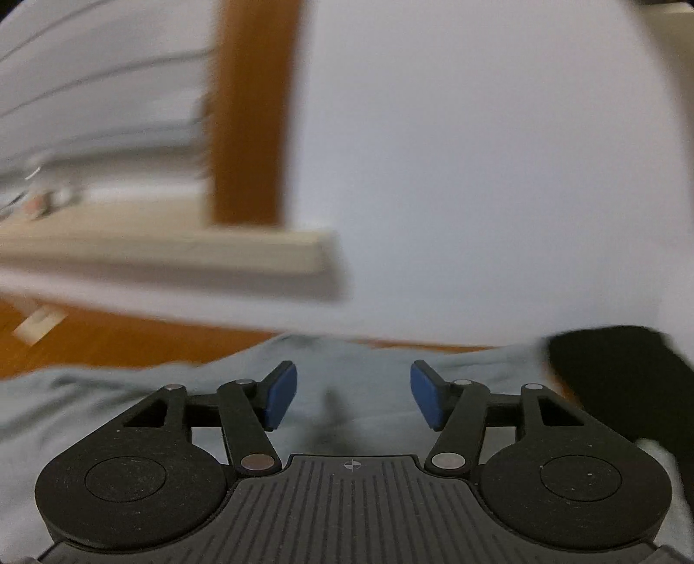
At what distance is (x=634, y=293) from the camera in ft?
1.007

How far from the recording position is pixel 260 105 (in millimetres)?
229

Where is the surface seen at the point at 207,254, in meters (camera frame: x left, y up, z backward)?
(0.125, 0.035, -0.261)

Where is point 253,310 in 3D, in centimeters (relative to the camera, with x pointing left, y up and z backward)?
(10.3, -1.5, -32.9)

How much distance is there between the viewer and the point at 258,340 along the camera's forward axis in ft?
1.057

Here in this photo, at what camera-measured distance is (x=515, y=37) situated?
0.657 ft

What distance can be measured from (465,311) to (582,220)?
165 millimetres

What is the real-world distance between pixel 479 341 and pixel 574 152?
22.8 centimetres

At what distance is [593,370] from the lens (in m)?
0.278

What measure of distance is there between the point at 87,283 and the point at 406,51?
17.48 inches

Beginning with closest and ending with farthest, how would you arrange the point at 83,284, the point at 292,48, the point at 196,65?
the point at 292,48 < the point at 196,65 < the point at 83,284

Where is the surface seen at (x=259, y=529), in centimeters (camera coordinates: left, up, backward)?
(1.4, -3.5, -3.8)

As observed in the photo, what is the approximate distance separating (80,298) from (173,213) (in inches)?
7.92

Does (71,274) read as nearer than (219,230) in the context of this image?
No

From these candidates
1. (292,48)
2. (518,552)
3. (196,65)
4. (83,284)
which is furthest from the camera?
(83,284)

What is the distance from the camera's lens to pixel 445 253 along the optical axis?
0.985ft

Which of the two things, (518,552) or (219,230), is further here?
(219,230)

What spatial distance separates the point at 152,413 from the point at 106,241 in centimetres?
27.3

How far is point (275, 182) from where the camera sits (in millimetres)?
262

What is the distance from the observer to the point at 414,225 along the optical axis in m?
0.290

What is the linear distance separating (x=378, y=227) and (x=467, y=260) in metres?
0.093

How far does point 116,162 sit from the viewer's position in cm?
33.2
